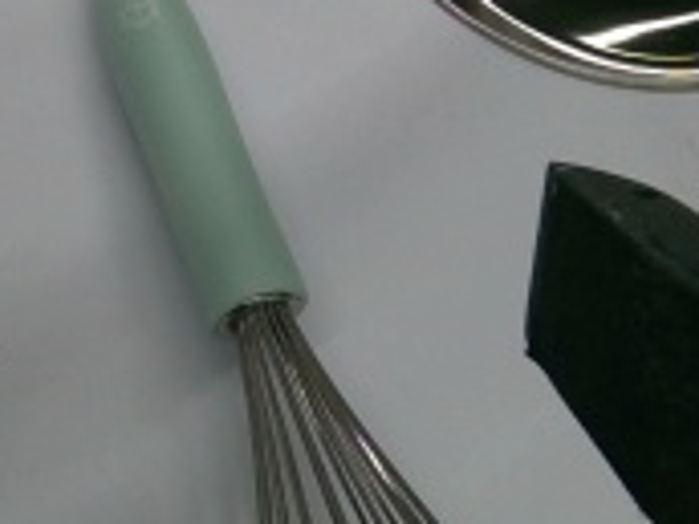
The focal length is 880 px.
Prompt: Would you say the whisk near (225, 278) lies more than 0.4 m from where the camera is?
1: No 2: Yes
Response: 1

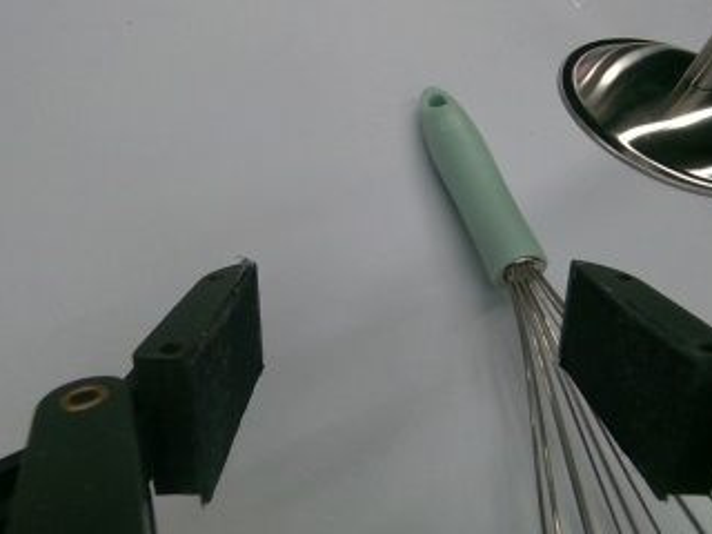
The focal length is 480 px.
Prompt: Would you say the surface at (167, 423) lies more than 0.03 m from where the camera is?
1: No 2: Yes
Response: 2

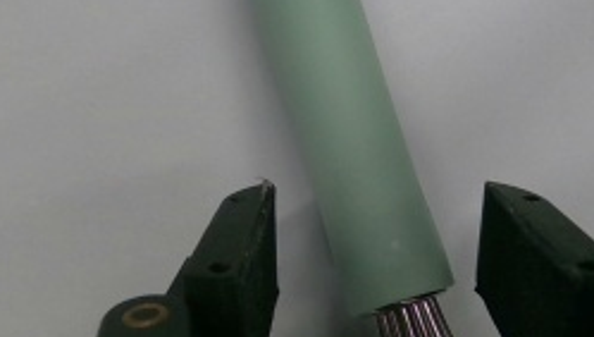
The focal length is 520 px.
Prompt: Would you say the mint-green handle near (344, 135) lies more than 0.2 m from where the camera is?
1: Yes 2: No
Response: 2

